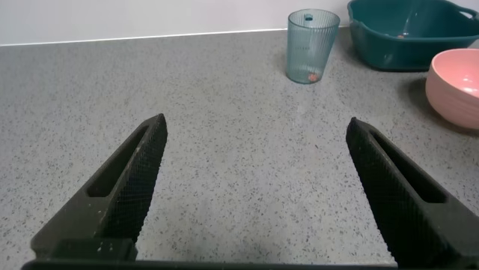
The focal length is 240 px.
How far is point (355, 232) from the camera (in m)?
0.261
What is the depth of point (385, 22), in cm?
54.6
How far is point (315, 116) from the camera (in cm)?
39.2
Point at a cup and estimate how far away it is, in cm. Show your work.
Location: (312, 45)
Edges: (286, 45), (331, 47)
Span in pixels = √((331 - 286)² + (47 - 45)²) = 45 px
Actual span ≈ 7.5 cm
Depth = focal length × actual span / span in pixels = 240 × 7.5 / 45 = 40.0 cm
